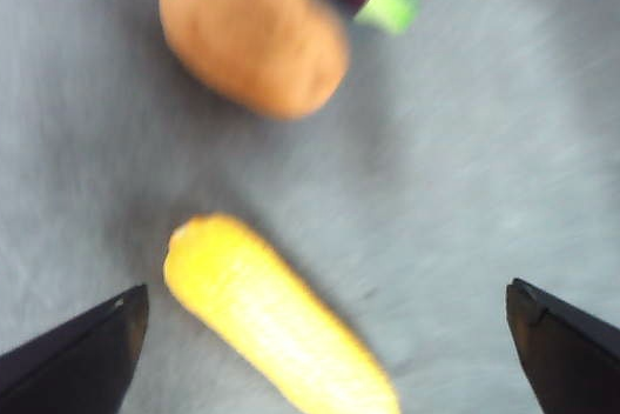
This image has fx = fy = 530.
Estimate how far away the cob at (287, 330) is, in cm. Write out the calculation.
Physical size ≈ 4.1 cm
Endpoints: (255, 366), (317, 298)
Apparent size = √((317 − 255)² + (366 − 298)²) = 92 px
Depth = focal length × physical size ÷ apparent size = 530 × 4.1 ÷ 92 = 23.6 cm
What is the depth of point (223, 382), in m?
0.26
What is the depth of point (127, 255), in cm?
26.0
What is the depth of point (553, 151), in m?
0.34
